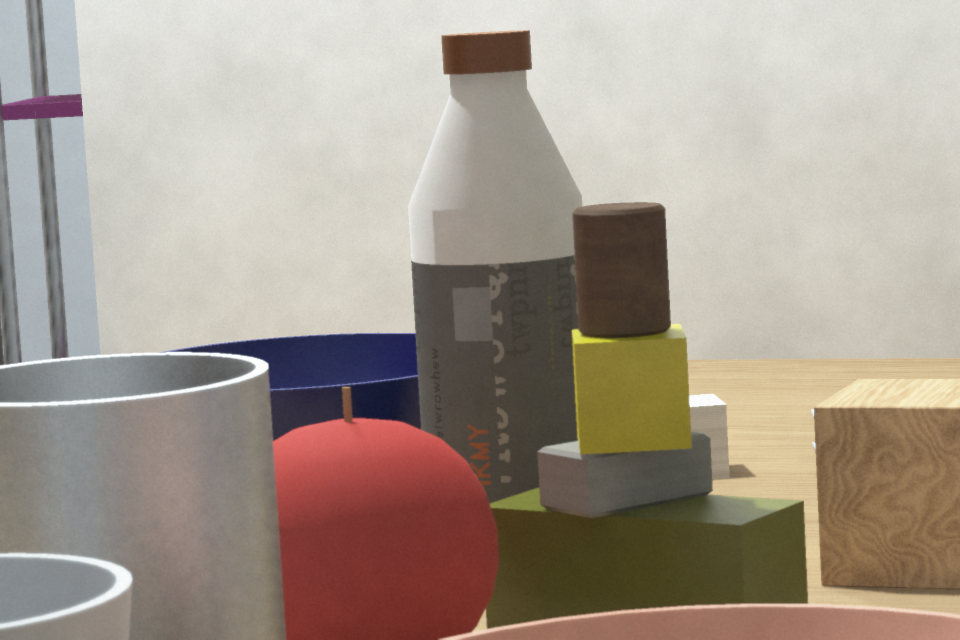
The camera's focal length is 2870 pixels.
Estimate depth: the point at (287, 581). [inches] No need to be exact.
32 inches.
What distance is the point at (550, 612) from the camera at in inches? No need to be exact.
35 inches.
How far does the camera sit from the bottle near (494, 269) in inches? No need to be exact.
37 inches.
